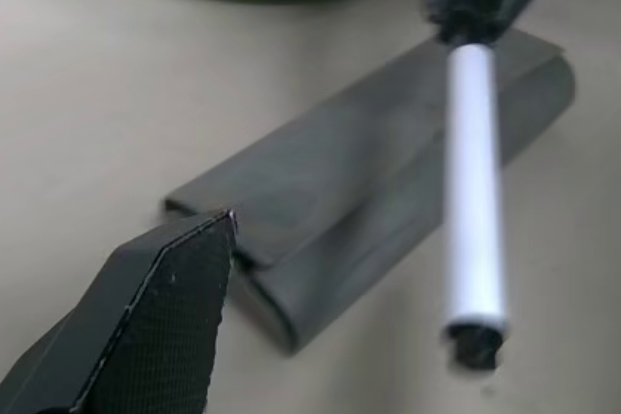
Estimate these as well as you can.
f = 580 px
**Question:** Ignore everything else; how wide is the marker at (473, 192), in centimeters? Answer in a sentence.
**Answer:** In reality, the marker at (473, 192) is 1.2 cm wide.

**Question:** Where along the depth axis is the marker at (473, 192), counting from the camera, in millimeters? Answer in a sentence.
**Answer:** The distance from the camera to the marker at (473, 192) is 117 mm.

